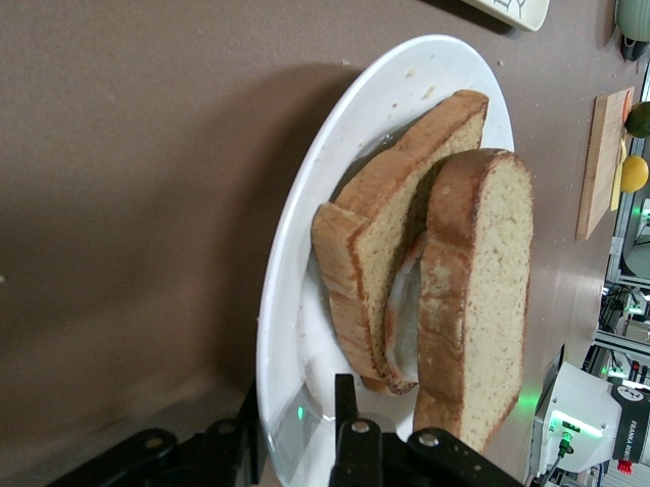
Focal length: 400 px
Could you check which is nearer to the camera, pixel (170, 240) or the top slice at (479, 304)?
pixel (170, 240)
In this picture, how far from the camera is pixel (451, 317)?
0.14 meters
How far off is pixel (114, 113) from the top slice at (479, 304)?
0.14 meters
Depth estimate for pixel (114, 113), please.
0.10 meters
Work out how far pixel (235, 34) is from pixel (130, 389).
0.11 meters
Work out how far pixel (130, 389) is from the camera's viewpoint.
0.12 meters
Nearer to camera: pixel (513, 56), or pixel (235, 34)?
pixel (235, 34)
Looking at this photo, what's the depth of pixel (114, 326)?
0.11 meters
